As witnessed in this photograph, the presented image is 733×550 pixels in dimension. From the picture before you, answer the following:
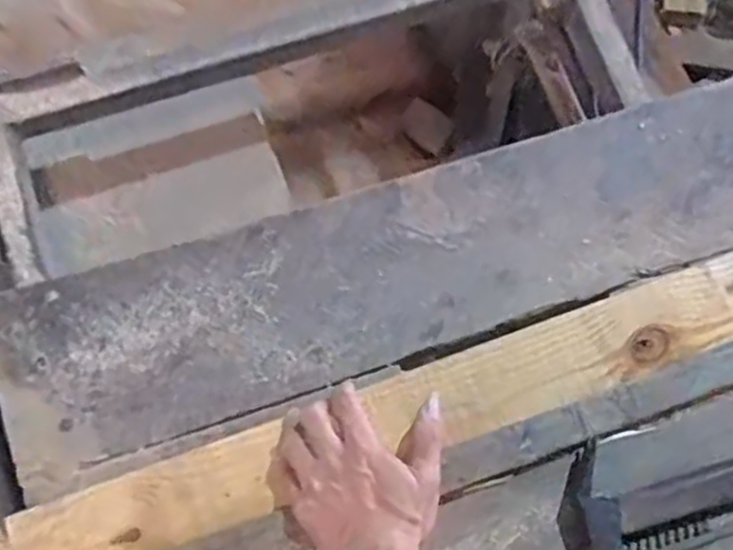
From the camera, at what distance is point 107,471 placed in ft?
2.00

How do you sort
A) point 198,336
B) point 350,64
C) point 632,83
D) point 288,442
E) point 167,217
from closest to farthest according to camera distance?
point 288,442 → point 198,336 → point 632,83 → point 167,217 → point 350,64

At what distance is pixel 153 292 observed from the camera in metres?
0.67

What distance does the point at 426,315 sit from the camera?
645mm

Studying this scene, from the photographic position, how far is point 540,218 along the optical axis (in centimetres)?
66.3

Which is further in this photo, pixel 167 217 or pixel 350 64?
pixel 350 64

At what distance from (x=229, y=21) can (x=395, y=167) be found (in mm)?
434

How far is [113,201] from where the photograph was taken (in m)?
0.83

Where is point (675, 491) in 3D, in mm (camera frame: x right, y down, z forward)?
(239, 167, 527)

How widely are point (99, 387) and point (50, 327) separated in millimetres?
68

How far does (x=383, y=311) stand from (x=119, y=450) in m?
0.25

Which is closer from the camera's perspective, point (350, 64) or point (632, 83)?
point (632, 83)

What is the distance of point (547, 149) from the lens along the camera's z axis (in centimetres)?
68.2

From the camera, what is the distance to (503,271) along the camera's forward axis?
2.139 feet

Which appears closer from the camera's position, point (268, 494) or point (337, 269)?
point (268, 494)

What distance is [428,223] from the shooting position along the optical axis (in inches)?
26.51

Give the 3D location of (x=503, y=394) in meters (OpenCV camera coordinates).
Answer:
(0.114, 0.099, 0.587)

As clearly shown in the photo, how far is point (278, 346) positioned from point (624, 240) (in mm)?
326

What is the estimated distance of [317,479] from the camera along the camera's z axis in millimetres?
522

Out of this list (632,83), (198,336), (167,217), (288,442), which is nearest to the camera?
(288,442)

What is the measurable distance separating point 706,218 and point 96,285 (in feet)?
1.80

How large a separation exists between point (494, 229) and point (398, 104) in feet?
3.47

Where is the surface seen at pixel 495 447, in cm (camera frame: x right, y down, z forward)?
(10.2, 13.5, 55.6)
